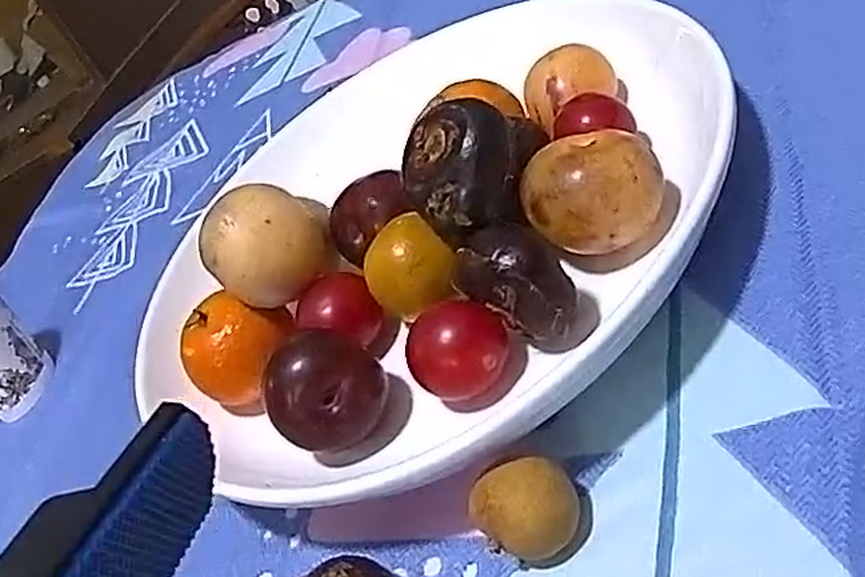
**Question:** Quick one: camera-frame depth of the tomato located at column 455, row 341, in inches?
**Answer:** 9.3

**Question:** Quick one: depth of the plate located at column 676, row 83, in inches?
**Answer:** 12.0

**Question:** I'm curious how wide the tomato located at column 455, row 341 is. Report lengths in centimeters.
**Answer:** 3.0

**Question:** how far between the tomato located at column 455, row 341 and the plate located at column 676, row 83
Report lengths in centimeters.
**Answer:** 13.2

